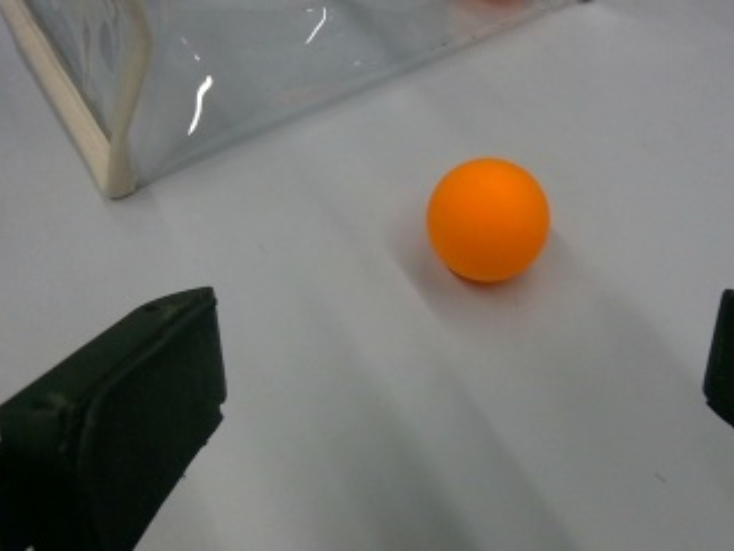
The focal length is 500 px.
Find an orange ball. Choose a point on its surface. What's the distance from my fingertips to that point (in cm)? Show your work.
Where the fingertips would meet: at (460, 304), depth ~ 11.2 cm
Orange ball: at (487, 216), depth ~ 14.6 cm
Forward = object depth - fingertip depth = 14.6 - 11.2 = 3.4 cm
Right of the fingertips ~ 1.0 cm
Down from the fingertips ~ -2.3 cm
Straight-line distance = sqrt(forward**2 + right**2 + down**2) = sqrt(3.4**2 + 1.0**2 + (-2.3)**2) = 4.2 cm
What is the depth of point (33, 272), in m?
0.17
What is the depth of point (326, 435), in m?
0.15
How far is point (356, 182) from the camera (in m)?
0.19
